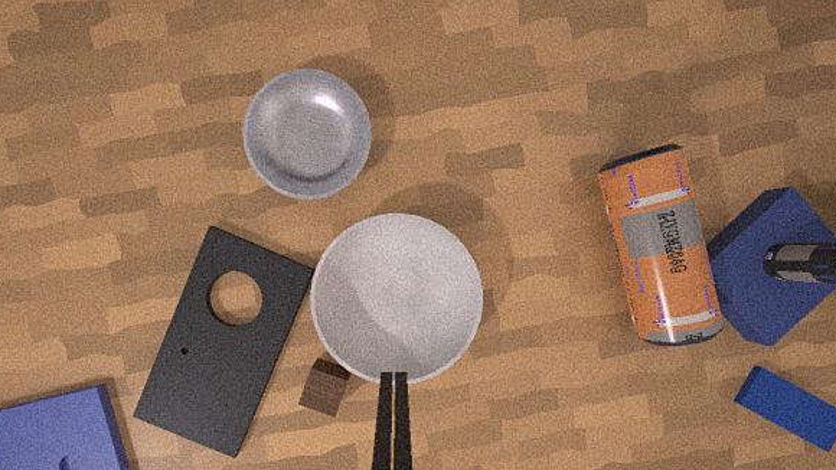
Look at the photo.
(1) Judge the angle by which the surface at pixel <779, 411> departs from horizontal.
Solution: 0°
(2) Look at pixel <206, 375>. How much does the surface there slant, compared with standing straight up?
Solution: 90°
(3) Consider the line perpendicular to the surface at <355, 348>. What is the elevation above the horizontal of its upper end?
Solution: 40°
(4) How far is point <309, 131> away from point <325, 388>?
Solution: 191 mm
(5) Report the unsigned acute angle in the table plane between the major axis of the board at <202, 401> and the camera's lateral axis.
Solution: 67°
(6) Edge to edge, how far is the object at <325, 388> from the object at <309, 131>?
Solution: 121 mm
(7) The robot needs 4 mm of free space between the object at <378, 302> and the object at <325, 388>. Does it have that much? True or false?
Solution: True
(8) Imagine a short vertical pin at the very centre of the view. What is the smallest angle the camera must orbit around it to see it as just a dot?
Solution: 4°
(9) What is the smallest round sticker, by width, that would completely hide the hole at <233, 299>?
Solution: 43 mm
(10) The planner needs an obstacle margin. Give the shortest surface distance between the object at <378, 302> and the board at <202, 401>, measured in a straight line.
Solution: 17 mm
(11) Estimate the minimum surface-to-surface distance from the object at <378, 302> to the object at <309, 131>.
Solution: 29 mm
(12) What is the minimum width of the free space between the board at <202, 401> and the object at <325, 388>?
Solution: 29 mm
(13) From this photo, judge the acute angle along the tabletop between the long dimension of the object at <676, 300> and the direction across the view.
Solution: 75°
